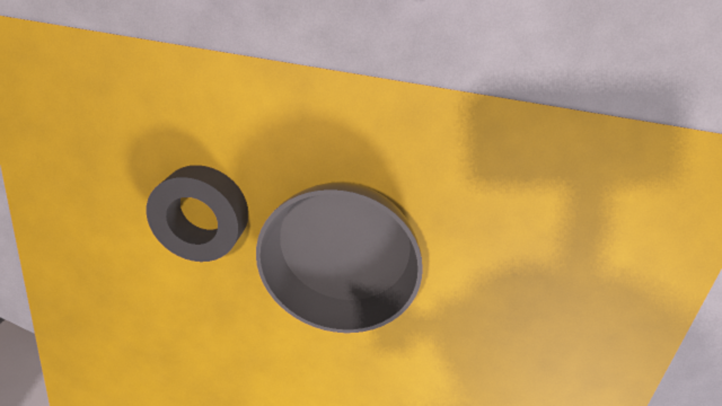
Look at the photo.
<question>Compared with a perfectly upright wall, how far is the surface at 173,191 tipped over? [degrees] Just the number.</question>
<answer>90</answer>
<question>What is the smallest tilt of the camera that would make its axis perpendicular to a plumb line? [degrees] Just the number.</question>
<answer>63</answer>
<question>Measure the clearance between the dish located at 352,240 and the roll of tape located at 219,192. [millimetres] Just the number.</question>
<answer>15</answer>
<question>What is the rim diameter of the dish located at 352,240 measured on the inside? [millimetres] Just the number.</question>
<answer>92</answer>
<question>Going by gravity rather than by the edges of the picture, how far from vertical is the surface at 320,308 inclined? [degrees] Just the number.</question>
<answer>16</answer>
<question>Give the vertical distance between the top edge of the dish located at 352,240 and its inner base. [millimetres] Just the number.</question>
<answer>23</answer>
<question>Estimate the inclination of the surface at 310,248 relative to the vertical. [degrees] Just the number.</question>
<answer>90</answer>
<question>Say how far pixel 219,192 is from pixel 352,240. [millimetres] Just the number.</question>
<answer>84</answer>
